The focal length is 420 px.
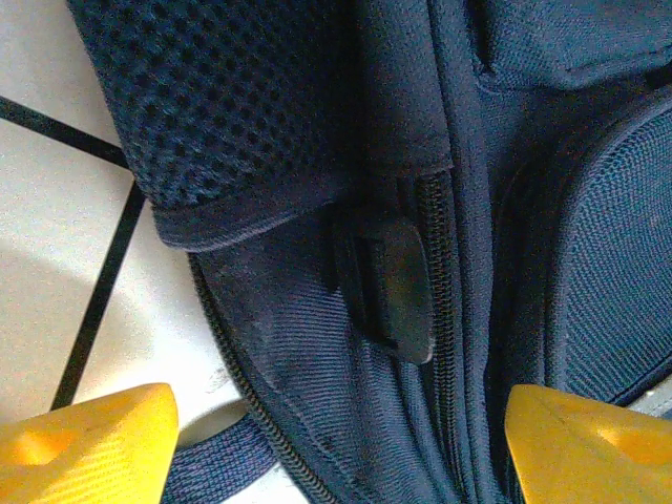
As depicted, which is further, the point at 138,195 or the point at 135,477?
the point at 138,195

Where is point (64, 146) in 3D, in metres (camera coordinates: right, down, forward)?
(-0.057, -0.023, 0.088)

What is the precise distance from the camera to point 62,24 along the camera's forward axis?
3.32 inches

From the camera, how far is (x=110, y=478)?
0.067 metres

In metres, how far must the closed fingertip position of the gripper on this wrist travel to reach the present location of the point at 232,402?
0.044

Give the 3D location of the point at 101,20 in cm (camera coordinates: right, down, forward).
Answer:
(-3.7, -3.7, 6.5)

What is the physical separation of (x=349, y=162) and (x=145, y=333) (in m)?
0.066

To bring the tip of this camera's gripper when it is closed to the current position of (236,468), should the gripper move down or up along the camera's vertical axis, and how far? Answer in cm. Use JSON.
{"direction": "down", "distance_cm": 3.0}

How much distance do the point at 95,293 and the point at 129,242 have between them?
14mm

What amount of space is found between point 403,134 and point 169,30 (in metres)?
0.046

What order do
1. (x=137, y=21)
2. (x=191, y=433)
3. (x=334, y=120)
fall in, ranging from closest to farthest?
(x=137, y=21) < (x=334, y=120) < (x=191, y=433)

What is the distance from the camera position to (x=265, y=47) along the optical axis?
78 mm

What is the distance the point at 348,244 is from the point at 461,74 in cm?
4.2

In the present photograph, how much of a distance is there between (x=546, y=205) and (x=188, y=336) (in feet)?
0.356

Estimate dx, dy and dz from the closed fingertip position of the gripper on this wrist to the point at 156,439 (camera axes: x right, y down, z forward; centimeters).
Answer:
(-3.8, 0.4, -1.0)

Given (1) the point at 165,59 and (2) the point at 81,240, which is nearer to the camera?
(1) the point at 165,59

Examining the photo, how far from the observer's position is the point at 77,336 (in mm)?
94

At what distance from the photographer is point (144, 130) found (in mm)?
71

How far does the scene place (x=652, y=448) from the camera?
7.2cm

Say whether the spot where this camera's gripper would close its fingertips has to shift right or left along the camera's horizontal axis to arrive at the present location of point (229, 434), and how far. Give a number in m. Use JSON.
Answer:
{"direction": "left", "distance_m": 0.032}

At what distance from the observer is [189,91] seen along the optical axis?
0.233ft

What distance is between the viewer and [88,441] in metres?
0.066

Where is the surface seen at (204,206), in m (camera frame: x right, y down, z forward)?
(-0.024, -0.009, 0.078)

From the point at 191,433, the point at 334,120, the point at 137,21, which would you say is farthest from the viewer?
the point at 191,433

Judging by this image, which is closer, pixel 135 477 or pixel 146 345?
pixel 135 477

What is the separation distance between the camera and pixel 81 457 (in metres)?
0.062

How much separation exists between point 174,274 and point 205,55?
2.21 inches
